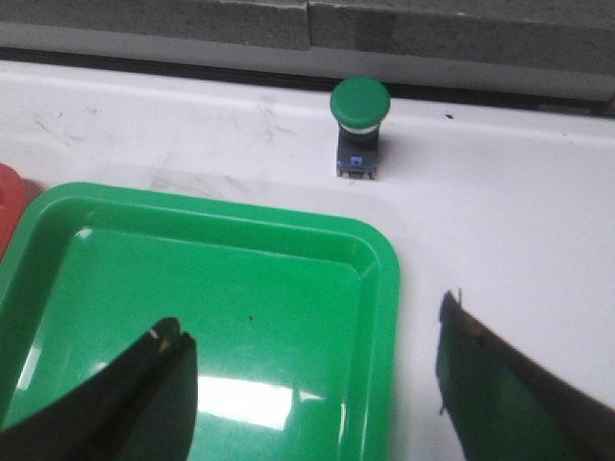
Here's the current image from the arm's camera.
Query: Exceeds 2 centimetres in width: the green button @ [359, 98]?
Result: yes
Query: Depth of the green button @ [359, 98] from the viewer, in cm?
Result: It's 30.1 centimetres away.
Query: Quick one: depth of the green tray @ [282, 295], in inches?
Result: Its depth is about 12.9 inches.
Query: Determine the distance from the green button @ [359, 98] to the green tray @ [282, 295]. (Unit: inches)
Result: The distance is about 5.5 inches.
